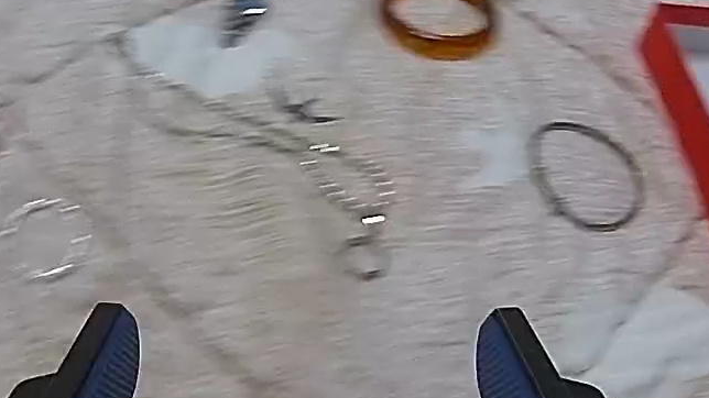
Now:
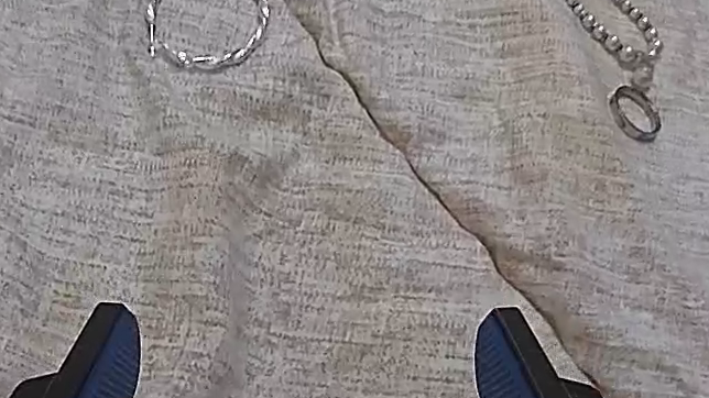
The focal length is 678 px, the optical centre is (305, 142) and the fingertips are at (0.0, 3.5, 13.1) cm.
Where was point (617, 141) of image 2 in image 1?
[337, 288]
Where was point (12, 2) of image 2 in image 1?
out of view
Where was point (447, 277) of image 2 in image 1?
out of view
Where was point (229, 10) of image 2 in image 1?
[58, 235]
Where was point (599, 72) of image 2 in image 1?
[329, 232]
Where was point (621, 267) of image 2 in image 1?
[337, 382]
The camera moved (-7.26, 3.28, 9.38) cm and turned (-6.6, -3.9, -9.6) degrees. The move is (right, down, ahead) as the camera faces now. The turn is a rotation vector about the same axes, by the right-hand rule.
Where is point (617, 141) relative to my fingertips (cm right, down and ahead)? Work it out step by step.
Same point in image 1: (337, 288)
Lens distortion: too large to triangulate
Depth by eye ≈ 20.3 cm
Right of the camera ≈ 10.1 cm
Down from the camera ≈ 0.0 cm
Offset = (right, down, depth) − fingertips = (10.1, 0.0, 20.3) − (0.0, 3.5, 13.1) = (10.1, -3.5, 7.2) cm
Between the fingers? no
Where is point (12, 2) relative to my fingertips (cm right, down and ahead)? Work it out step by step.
Same point in image 1: out of view, so can't triangulate
Depth by eye ≈ 20.4 cm
Right of the camera ≈ -9.6 cm
Down from the camera ≈ -4.6 cm
Offset = (right, down, depth) − fingertips = (-9.6, -4.6, 20.4) − (0.0, 3.5, 13.1) = (-9.6, -8.1, 7.3) cm
Between the fingers? no
